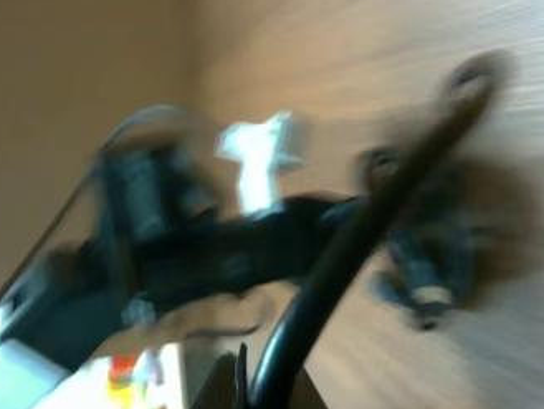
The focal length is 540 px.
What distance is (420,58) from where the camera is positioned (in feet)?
1.275

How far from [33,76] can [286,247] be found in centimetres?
69.2

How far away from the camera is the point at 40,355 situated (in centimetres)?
34.5

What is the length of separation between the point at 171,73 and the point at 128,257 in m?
0.660

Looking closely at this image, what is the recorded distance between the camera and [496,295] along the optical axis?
0.353 m

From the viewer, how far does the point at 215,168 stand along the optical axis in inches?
36.35

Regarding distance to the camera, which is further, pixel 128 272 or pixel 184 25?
pixel 184 25

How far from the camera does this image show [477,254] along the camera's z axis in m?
0.365

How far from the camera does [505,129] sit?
32.7 cm

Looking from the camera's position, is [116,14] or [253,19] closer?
[253,19]

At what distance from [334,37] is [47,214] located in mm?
639

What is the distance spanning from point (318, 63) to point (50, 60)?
559 mm

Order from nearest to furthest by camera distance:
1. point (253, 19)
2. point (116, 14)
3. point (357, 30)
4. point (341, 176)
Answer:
point (357, 30)
point (341, 176)
point (253, 19)
point (116, 14)

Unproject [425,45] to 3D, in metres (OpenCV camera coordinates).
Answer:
(0.110, -0.114, 0.383)

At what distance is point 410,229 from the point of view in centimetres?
37.4

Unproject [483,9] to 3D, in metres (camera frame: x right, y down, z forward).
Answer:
(0.131, -0.121, 0.328)

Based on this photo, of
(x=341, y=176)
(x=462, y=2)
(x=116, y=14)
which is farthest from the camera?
(x=116, y=14)

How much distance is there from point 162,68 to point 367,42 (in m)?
0.582

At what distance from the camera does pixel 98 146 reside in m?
0.931

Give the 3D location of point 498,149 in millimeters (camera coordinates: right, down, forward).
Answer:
(140, -34, 334)

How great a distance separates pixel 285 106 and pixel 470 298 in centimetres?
32.6

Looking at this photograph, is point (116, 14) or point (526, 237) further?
point (116, 14)

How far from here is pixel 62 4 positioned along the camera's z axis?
0.882 meters
